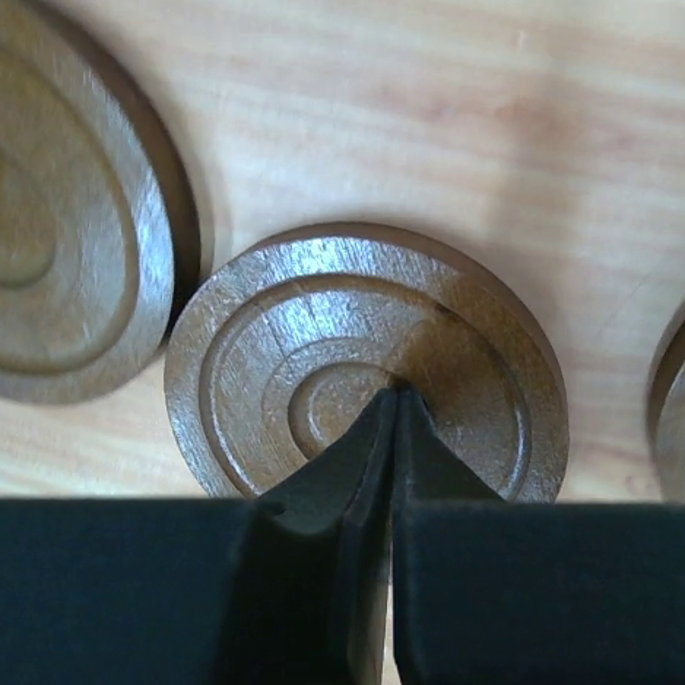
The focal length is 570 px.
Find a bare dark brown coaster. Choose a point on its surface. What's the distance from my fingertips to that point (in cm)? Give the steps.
Where the fingertips would meet: pixel (397, 405), depth ≈ 14.9 cm
Bare dark brown coaster: pixel (78, 194), depth ≈ 13.5 cm
Forward = object depth - fingertip depth = 13.5 - 14.9 = -1.4 cm
Right of the fingertips ≈ -7.6 cm
Down from the fingertips ≈ -5.2 cm
Total distance = √(forward² + right² + down²) = √((-1.4)² + (-7.6)² + (-5.2)²) = 9.3 cm
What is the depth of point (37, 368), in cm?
16.1
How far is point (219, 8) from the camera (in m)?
0.120
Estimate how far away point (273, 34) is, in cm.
12.1
